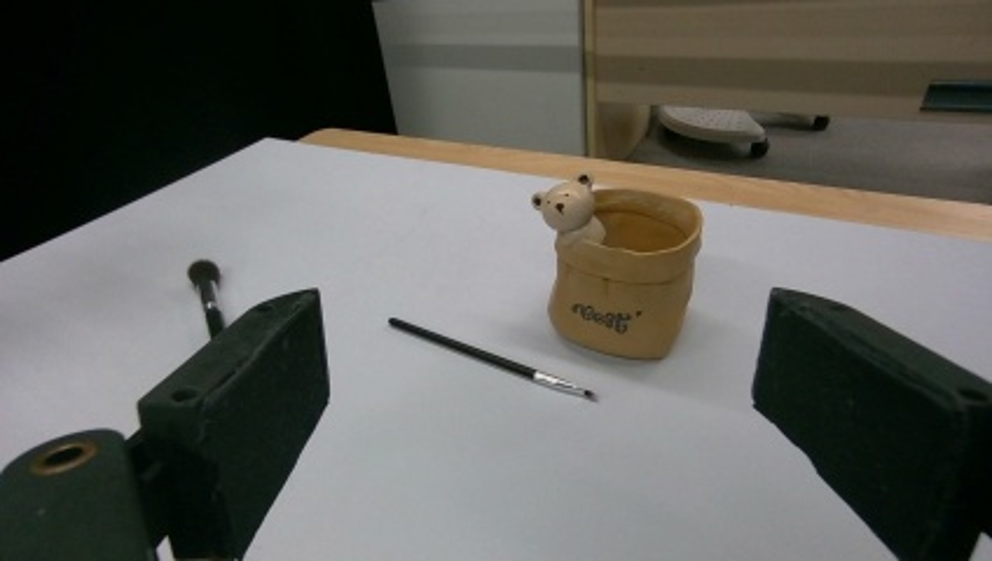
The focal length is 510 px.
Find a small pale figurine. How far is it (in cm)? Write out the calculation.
Position in the image: (567, 204)
Endpoints: (560, 186), (582, 238)
Span in the image = √((582 - 560)² + (238 - 186)²) = 56 px
Actual span ≈ 2.9 cm
Depth = focal length × actual span / span in the image = 510 × 2.9 / 56 = 26.4 cm
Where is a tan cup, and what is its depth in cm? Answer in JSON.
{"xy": [621, 291], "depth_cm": 26.4}
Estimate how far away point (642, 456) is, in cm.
24.4
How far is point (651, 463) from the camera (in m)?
0.241
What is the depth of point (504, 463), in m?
0.251
